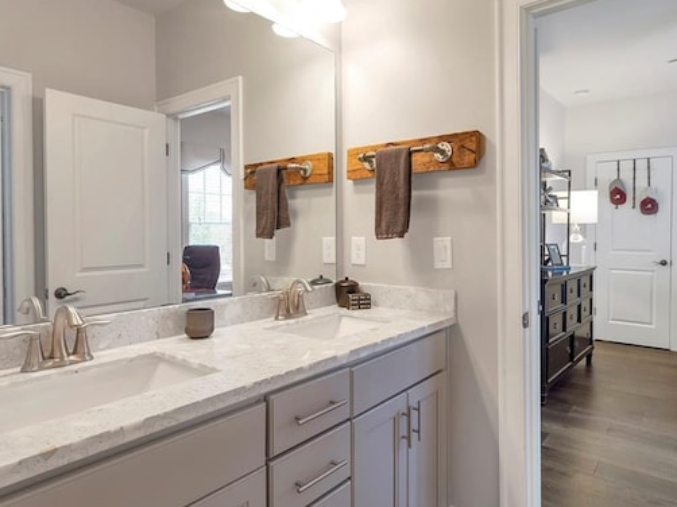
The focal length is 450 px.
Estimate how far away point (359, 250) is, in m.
2.133
